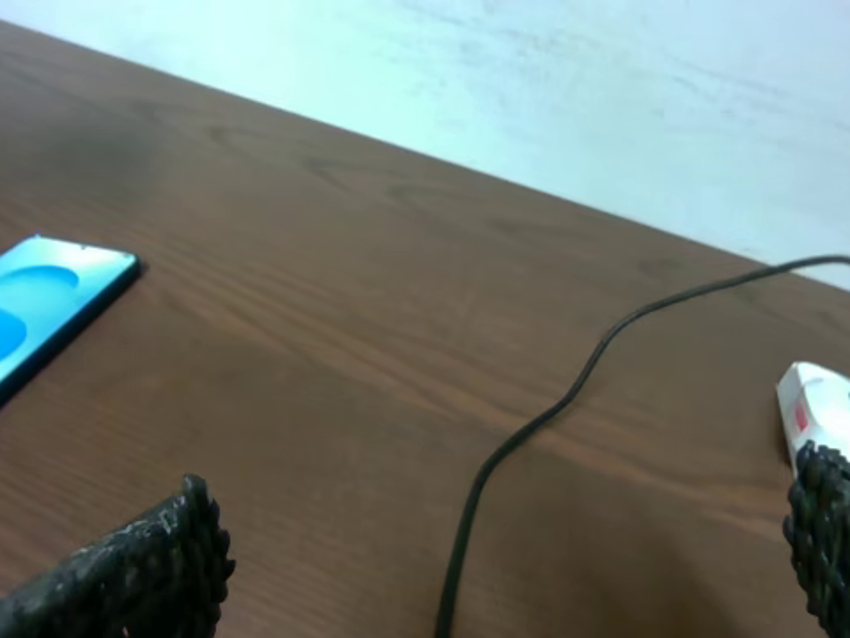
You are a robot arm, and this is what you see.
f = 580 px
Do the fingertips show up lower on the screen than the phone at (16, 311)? Yes.
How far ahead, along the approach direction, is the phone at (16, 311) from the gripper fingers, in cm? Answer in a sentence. Along the gripper's pointing direction, the phone at (16, 311) lies ahead of the fingertips by 21.0 centimetres.
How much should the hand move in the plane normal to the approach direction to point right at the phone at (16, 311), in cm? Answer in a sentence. Aligning the claw with the phone at (16, 311) in the gripper's frame takes 26.0 centimetres left and 5.5 centimetres down.
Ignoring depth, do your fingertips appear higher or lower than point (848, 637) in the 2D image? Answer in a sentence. In the 2D image, the fingertips appear higher than point (848, 637).
